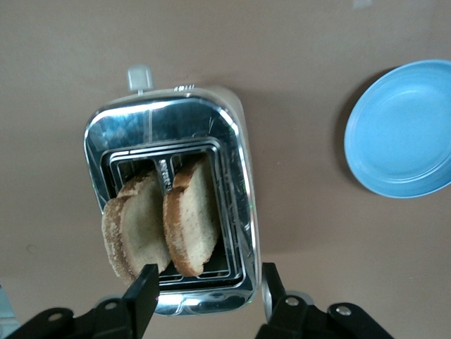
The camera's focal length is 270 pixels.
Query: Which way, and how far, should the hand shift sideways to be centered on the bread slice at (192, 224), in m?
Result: 0.022 m left
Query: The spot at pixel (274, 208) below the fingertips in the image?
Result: no
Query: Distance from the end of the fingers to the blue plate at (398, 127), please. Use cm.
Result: 37.4 cm
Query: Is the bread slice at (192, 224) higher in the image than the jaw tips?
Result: yes
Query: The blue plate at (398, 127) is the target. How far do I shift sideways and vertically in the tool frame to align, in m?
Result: 0.261 m right / 0.107 m up
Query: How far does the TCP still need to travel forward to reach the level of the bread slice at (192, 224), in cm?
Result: 8.1 cm
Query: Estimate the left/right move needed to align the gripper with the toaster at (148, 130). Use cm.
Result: 6.0 cm left
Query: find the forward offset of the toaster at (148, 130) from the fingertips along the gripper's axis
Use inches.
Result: 3.4 in
